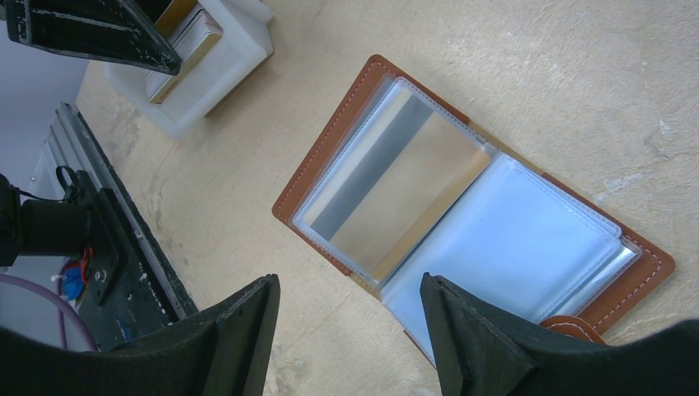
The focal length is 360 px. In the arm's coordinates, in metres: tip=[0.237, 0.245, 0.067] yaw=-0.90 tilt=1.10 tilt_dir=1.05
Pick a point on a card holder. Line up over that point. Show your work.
Card holder: pixel (612, 267)
Spot straight below the gripper: (403, 265)
Error right in the picture ~ 0.089 m
Error up in the picture ~ 0.000 m
Picture right, in the arm's axes = (cos(yaw), sin(yaw)) = (cos(-0.90), sin(-0.90)) = (0.622, -0.783)
Picture up, in the arm's axes = (-sin(yaw), cos(yaw)) = (0.783, 0.622)
Move = error right * picture right + error up * picture up = 0.089 * (0.622, -0.783) + 0.000 * (0.783, 0.622) = (0.055, -0.070) m
New position = tip + move = (0.237, 0.245) + (0.055, -0.070) = (0.292, 0.175) m
Distance to move = sqrt(0.055**2 + (-0.070)**2) = 0.089 m
Lined up to begin with (within 0.02 m)? 0.089 >= 0.02, so no
